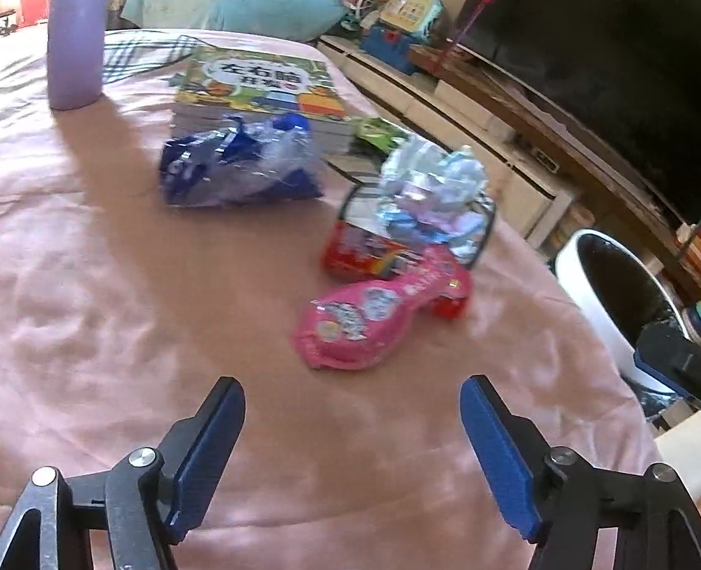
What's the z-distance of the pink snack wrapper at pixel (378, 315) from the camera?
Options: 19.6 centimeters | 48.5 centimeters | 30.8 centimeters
19.6 centimeters
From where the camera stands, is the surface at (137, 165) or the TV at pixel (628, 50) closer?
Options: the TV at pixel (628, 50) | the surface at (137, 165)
the surface at (137, 165)
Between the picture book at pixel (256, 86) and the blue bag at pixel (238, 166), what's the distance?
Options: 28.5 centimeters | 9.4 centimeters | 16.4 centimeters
16.4 centimeters
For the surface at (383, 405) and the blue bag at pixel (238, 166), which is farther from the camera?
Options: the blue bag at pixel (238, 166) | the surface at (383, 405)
the blue bag at pixel (238, 166)
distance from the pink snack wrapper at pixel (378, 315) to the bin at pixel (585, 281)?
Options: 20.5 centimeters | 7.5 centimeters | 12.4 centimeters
20.5 centimeters
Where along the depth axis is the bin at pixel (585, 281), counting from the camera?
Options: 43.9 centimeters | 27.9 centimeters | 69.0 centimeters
27.9 centimeters
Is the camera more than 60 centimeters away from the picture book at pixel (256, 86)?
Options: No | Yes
No
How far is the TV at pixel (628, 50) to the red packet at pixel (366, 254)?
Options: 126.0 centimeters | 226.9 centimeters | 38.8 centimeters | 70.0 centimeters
126.0 centimeters
